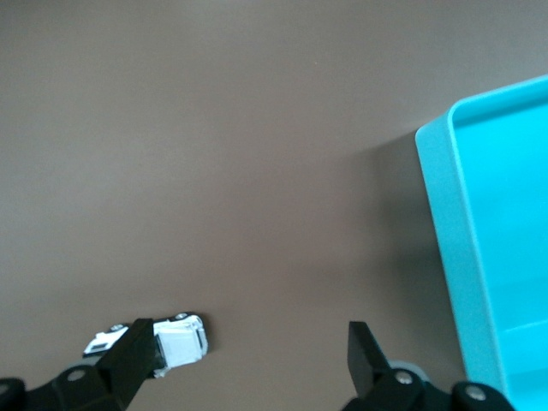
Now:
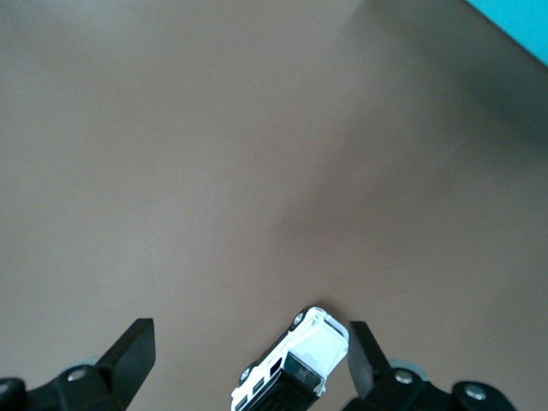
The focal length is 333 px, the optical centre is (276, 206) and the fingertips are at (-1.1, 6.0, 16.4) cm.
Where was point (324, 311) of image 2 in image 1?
[201, 323]
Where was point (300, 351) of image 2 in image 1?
[165, 338]
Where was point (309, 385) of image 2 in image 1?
[154, 365]
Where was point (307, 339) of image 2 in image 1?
[176, 334]
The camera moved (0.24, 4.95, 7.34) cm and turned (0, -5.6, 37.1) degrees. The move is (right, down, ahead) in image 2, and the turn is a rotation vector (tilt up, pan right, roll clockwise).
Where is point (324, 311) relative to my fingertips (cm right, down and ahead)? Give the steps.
Same point in image 1: (201, 323)
Lens distortion: small
Corrected for the turn = (201, 323) rotated by (0, 5.6, -37.1) degrees = (317, 334)
Shift in y = 334 - 311 = 23 px
Pixels from centre = 334 - 206 = 128 px
Depth = (focal length × move down - pixels from centre × move ahead) / shift = (333 × 4.95 - 128 × 7.34) / 23 = (1648.35 - 939.52) / 23 = 708.83 / 23 = 30.8 cm
Right of the camera = (x - centre x) × depth / focal length = (324 - 276) × 30.8 / 333 = 4.4 cm
Down from the camera = (y - centre y) × depth / focal length = (311 - 206) × 30.8 / 333 = 9.7 cm
Offset = (right, down, depth) - fingertips = (4.4, 9.7, 30.8) - (-1.1, 6.0, 16.4) = (5.5, 3.7, 14.4) cm
Between the fingers? no
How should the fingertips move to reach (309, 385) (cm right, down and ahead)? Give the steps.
Same point in image 1: (154, 365)
Lens distortion: small
Corrected for the turn = (154, 365) rotated by (0, 5.6, -37.1) degrees = (305, 393)
Shift in y = 393 - 385 = 8 px, too small to triangulate
Depth ≈ 28.0 cm
Right of the camera ≈ 2.8 cm
Down from the camera ≈ 15.2 cm
Offset = (right, down, depth) - fingertips = (2.8, 15.2, 28.0) - (-1.1, 6.0, 16.4) = (3.9, 9.2, 11.6) cm
Between the fingers? no
